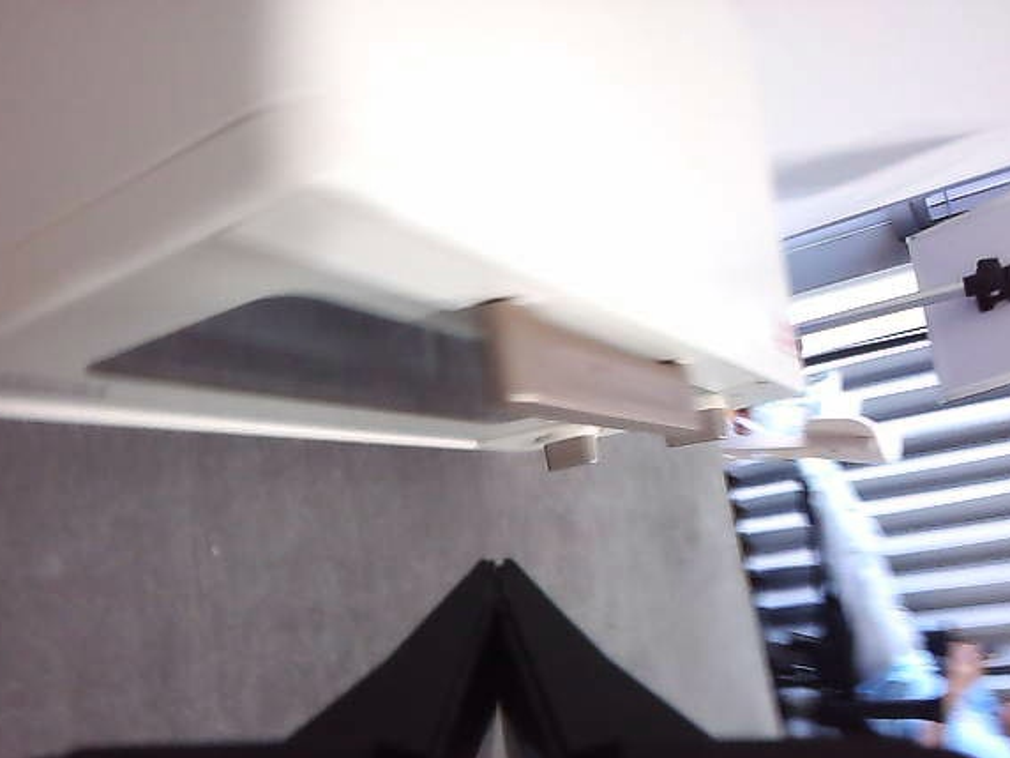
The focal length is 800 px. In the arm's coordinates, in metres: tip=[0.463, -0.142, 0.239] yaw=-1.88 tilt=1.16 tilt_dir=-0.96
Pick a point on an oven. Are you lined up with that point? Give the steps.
Oven: pixel (449, 159)
Going straight down, the gripper lands: left of the image
Error right in the image ≈ -0.009 m (measured in the arm's xy plane; from this camera angle, the point appears right of the landing spot)
Error up in the image ≈ 0.091 m
Image right, in the arm's axes = (cos(yaw), sin(yaw)) = (cos(-1.88), sin(-1.88)) = (-0.304, -0.953)
Image up, in the arm's axes = (-sin(yaw), cos(yaw)) = (0.953, -0.304)
Move = error right × image right + error up × image up = -0.009 × (-0.304, -0.953) + 0.091 × (0.953, -0.304) = (0.089, -0.019) m
Target = tip + move = (0.463, -0.142) + (0.089, -0.019) = (0.552, -0.161) m
Distance to move = √(0.089² + (-0.019)²) = 0.091 m
Lined up (within 0.02 m)? 0.091 ≥ 0.02, so no
